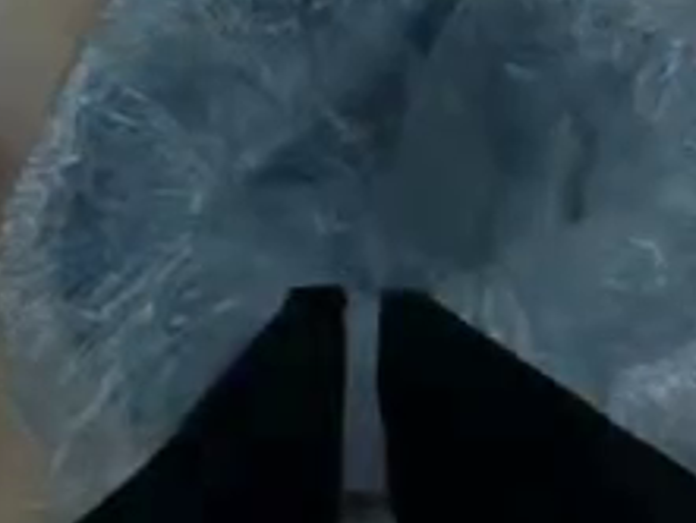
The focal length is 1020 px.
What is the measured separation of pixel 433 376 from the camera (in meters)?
0.09

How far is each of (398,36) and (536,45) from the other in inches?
0.78

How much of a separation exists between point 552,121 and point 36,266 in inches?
2.92

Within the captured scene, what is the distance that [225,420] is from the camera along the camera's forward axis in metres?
0.07

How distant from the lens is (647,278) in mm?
130

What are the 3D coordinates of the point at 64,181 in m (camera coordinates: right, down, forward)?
(-0.038, -0.011, 0.134)

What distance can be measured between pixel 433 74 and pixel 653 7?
1.24 inches

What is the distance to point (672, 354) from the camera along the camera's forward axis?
0.12 metres

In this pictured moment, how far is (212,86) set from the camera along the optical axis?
0.14 m

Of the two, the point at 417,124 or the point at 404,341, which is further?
the point at 417,124

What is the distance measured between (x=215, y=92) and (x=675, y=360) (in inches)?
2.77

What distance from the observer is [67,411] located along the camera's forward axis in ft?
0.41

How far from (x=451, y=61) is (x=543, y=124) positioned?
0.02 metres

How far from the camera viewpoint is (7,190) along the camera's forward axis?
0.26 metres

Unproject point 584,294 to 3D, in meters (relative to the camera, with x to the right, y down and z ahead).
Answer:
(0.029, 0.004, 0.133)

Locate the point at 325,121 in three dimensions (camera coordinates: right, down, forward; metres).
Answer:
(-0.004, -0.021, 0.150)

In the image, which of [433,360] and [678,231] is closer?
[433,360]

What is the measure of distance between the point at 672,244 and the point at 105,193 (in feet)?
0.24

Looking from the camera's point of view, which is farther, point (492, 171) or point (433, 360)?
point (492, 171)

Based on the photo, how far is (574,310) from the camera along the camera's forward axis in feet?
0.43

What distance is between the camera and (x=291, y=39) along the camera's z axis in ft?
0.48
